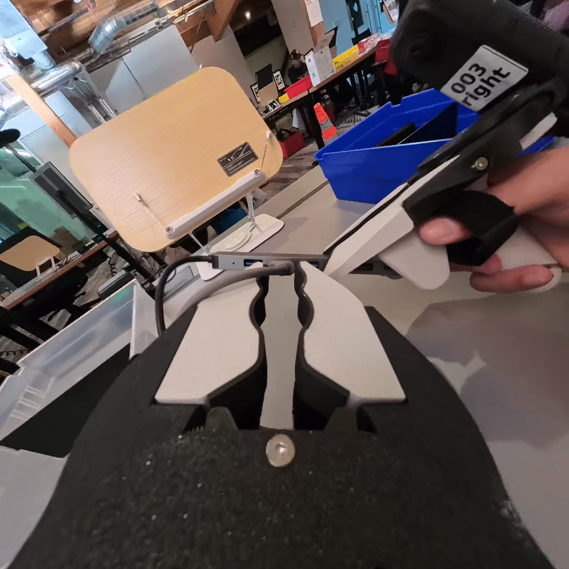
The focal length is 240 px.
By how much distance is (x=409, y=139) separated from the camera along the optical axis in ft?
1.26

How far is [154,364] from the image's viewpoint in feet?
0.23

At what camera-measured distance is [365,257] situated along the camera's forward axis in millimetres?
141

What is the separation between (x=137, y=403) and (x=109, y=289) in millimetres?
581

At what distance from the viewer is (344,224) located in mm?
430

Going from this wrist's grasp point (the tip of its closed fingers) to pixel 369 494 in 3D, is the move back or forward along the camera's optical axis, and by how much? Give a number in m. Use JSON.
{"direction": "back", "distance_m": 0.100}

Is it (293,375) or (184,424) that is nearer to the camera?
(184,424)

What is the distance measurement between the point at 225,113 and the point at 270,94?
439.8 cm

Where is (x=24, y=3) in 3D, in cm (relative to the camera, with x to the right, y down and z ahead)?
(-335.0, -362.5, 307.9)

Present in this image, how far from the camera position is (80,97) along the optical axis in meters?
4.47

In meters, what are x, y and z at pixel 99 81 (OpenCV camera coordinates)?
(-3.740, -4.112, 4.832)

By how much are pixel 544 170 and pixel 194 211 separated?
42.5 centimetres

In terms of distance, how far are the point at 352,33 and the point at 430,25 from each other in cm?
688.4

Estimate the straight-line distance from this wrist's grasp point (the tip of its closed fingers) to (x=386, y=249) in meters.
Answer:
0.06

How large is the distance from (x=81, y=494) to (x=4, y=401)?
43.8 centimetres

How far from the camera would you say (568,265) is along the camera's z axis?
13.9 cm

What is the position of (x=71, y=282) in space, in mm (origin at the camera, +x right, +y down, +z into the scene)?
(-1806, -14, 2025)

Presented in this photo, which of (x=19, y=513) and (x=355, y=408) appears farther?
(x=19, y=513)

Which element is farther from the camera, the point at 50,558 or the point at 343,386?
the point at 343,386

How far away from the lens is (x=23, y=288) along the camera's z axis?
2139 millimetres

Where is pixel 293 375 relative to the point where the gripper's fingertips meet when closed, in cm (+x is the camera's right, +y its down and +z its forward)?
(1.1, 10.6, 11.0)

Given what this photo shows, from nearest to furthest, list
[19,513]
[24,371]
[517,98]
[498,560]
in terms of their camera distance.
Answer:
[498,560] → [517,98] → [19,513] → [24,371]

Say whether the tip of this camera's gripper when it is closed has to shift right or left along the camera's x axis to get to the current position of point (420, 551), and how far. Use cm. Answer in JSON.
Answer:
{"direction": "right", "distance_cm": 2.3}

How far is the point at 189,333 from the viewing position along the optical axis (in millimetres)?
82

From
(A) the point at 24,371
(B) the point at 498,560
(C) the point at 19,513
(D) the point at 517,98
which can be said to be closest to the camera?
(B) the point at 498,560

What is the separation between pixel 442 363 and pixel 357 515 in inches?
7.78

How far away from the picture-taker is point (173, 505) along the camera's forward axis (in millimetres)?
42
